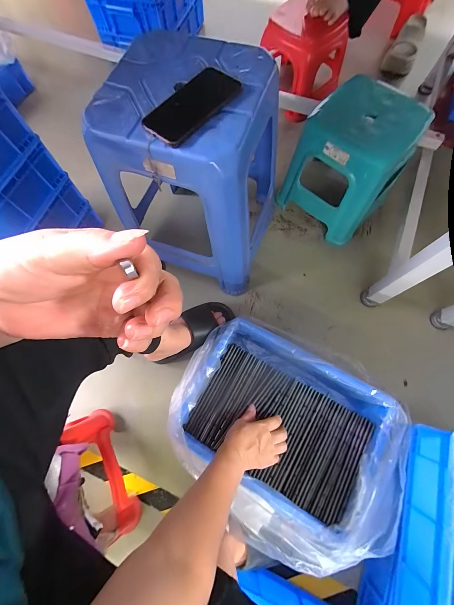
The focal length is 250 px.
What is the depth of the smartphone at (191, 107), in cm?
39.3
